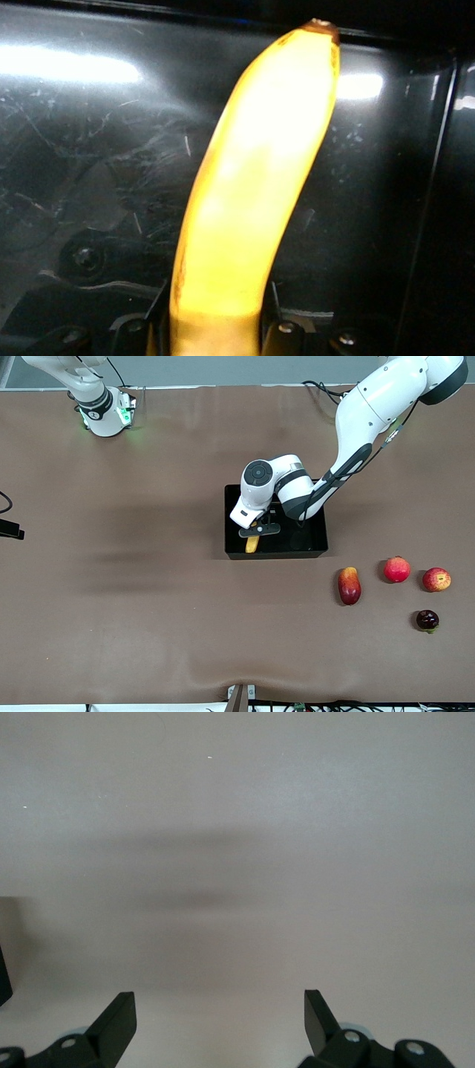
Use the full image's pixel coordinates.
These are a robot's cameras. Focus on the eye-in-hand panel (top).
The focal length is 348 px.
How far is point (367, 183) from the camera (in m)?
0.151
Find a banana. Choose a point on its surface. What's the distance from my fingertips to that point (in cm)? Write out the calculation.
Where the fingertips would meet: at (218, 315), depth ≈ 16.4 cm
Banana: at (256, 200), depth ≈ 11.3 cm
Forward = object depth - fingertip depth = 11.3 - 16.4 = -5.1 cm
Right of the fingertips ≈ 1.5 cm
Down from the fingertips ≈ -5.7 cm
Distance = √(forward² + right² + down²) = √((-5.1)² + 1.5² + (-5.7)²) = 7.8 cm
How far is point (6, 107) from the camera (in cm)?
14.8
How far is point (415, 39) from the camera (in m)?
0.141
